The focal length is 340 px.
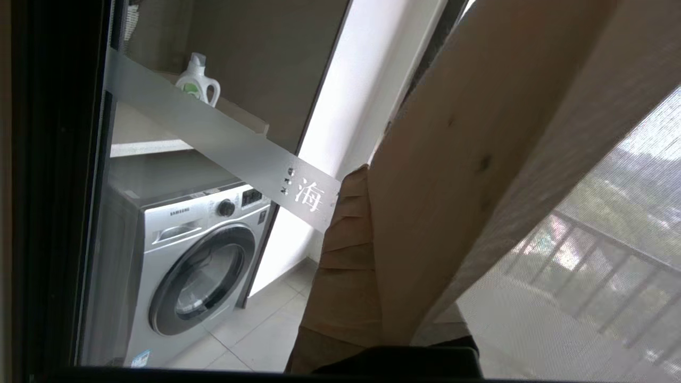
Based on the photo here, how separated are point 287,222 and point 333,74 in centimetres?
72.6

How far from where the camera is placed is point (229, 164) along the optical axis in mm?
466

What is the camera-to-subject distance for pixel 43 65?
0.545m

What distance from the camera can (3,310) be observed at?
0.731m

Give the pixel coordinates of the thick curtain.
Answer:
(453,159)

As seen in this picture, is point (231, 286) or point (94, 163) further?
point (231, 286)

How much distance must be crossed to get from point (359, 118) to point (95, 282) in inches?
52.29

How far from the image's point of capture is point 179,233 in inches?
40.58

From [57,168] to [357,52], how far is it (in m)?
1.118

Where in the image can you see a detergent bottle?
[198, 83]

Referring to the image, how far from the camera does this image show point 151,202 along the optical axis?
3.062 ft

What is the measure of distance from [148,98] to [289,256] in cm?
146.6

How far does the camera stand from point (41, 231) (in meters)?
0.668

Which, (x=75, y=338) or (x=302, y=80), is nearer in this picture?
(x=75, y=338)

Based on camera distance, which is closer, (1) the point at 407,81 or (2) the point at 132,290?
(2) the point at 132,290

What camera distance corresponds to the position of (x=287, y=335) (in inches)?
66.71

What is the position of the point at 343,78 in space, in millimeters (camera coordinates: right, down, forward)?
(5, -481, 1414)

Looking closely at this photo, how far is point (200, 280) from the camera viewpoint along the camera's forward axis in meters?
1.225

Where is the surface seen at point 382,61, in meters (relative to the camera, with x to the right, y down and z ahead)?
(0.193, -0.642, 1.643)
